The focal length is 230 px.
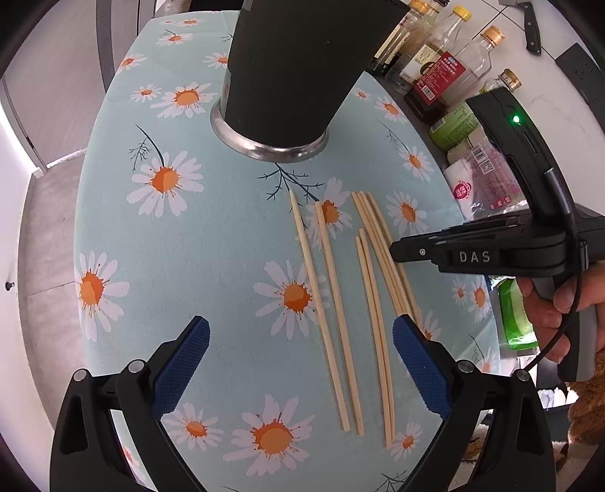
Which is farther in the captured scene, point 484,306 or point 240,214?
point 484,306

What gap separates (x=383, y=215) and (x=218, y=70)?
0.260 meters

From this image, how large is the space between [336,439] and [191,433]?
0.348ft

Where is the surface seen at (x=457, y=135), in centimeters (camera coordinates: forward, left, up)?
(28.6, -25.2, 19.4)

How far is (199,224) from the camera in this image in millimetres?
151

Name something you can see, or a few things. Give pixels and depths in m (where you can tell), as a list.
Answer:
- knife [529,22]
- desk [212,242]: 0.151 m
- tall black cup [298,64]: 0.109 m

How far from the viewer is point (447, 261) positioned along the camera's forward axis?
0.115 meters

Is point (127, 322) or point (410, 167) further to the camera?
point (410, 167)

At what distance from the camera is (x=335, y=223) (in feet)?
0.631

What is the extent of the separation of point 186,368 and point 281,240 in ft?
0.365

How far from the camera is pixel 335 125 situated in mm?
237

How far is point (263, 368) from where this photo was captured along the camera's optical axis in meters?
0.138

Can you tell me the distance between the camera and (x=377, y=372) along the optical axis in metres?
0.165

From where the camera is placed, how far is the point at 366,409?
152 millimetres

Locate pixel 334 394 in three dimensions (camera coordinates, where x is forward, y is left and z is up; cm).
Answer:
(14.8, -2.2, -10.3)

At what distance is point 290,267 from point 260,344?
0.190 ft

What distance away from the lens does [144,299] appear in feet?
0.404

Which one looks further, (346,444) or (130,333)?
(346,444)
